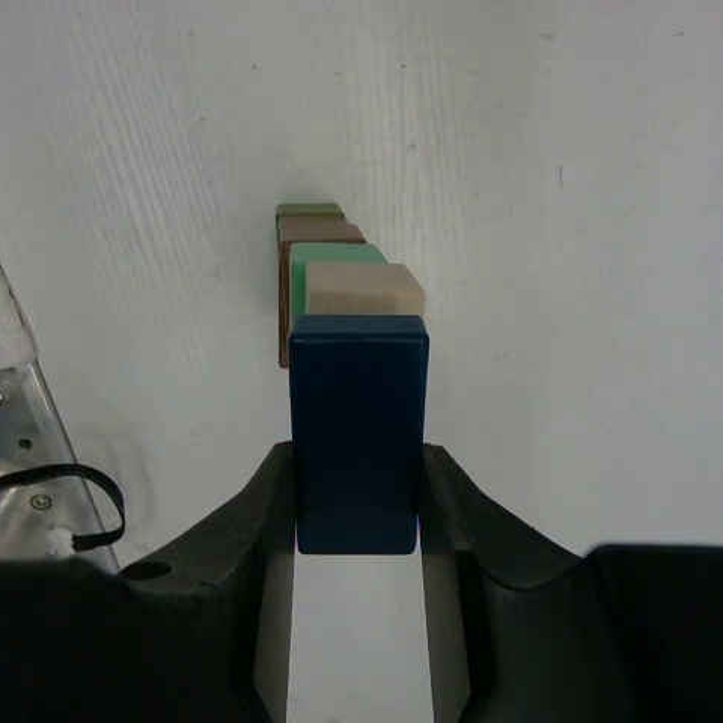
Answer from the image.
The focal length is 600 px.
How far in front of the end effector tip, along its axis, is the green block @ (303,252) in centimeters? 6.6
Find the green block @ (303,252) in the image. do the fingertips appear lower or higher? Lower.
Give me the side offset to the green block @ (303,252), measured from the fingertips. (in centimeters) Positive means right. -2.0
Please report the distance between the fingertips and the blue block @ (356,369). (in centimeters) 3.0
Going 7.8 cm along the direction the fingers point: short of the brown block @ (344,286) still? No.
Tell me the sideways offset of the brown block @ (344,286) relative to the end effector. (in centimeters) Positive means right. -0.5
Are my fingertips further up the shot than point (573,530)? Yes.
